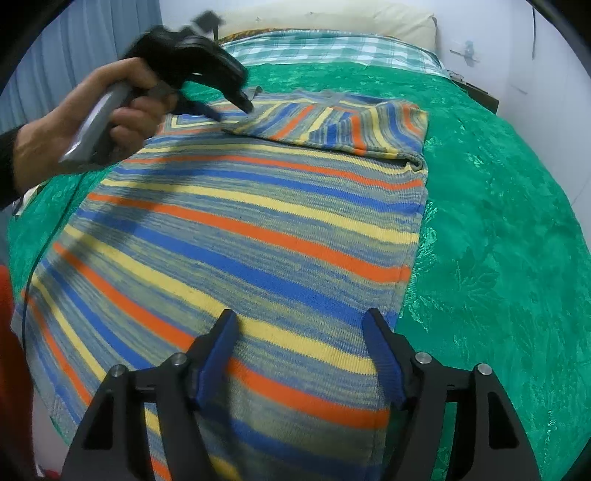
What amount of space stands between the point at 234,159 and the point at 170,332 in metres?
0.165

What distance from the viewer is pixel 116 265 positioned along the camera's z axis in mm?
131

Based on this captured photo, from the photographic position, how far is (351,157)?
0.192m

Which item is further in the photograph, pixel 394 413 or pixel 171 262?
pixel 171 262

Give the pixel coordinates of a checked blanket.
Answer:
(332, 43)

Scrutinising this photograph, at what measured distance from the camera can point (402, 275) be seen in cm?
11.4

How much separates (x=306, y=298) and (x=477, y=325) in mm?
98

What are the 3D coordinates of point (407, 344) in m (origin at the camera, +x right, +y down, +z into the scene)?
(0.043, 0.037, 0.076)

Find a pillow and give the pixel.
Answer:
(332,18)

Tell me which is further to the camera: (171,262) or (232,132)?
(232,132)

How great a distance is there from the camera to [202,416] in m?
0.075

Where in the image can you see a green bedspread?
(499,240)

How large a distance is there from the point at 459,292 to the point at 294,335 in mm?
96

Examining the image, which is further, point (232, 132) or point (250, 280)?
point (232, 132)

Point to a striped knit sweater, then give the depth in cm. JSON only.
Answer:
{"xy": [240, 229], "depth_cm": 14.3}

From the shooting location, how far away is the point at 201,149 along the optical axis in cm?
22.5

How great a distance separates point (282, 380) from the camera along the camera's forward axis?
0.290ft

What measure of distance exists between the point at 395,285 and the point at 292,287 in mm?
54

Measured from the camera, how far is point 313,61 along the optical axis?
847 mm

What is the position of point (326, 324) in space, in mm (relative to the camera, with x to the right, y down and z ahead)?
(14, 35, 103)

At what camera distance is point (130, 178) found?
207 millimetres
